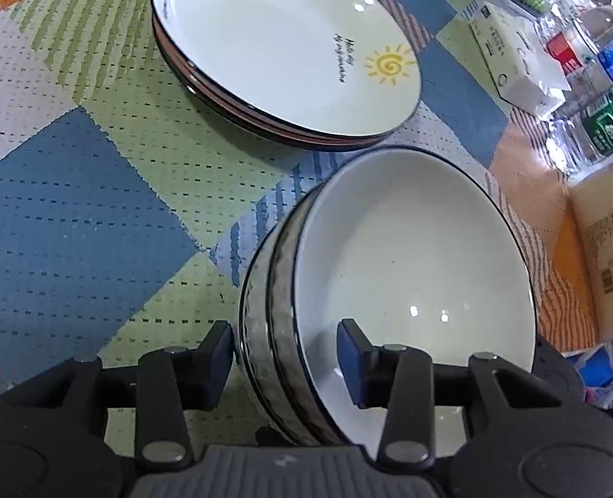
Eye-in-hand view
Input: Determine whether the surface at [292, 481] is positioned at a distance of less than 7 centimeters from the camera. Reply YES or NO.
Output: YES
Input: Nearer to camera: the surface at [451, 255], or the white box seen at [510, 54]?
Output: the surface at [451, 255]
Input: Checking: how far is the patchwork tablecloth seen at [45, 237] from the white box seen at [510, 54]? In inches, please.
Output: ~19.3 inches
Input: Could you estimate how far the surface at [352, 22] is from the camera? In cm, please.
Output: ~30.2 centimeters
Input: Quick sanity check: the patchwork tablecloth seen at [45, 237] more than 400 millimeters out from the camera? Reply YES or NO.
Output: NO
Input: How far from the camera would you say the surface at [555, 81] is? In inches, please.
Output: ~16.3 inches
